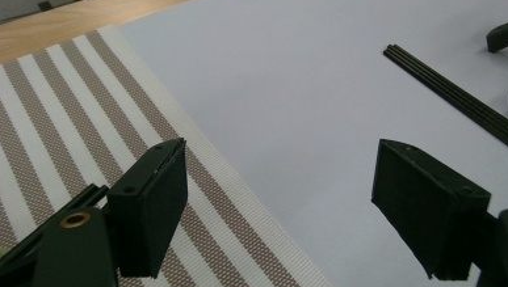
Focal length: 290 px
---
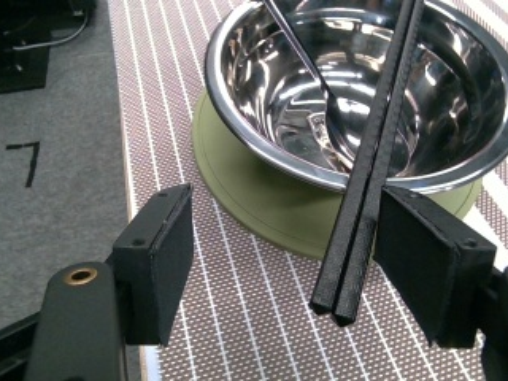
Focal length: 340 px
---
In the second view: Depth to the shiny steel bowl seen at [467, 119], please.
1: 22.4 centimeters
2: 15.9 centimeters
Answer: 2
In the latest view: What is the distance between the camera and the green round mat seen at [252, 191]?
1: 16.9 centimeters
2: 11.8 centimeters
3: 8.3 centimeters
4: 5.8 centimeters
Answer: 1
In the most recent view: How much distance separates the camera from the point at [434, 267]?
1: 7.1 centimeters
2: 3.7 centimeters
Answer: 1
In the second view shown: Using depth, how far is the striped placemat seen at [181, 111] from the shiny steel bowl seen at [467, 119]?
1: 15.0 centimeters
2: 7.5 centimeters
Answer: 1
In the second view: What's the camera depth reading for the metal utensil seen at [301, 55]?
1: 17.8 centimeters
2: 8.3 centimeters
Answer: 1
